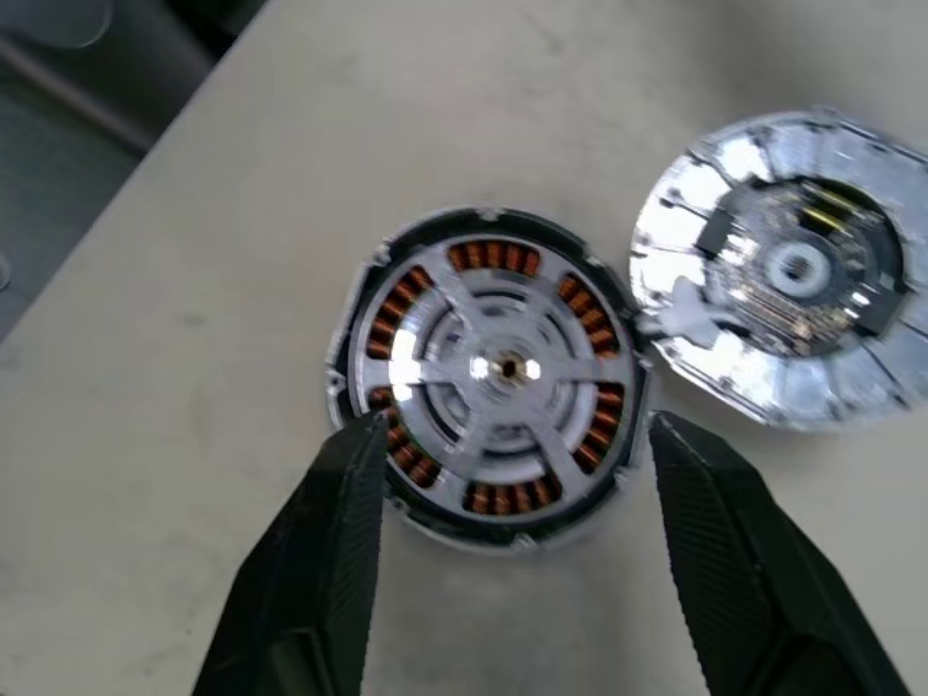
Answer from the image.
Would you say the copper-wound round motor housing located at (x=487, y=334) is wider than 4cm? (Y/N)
Y

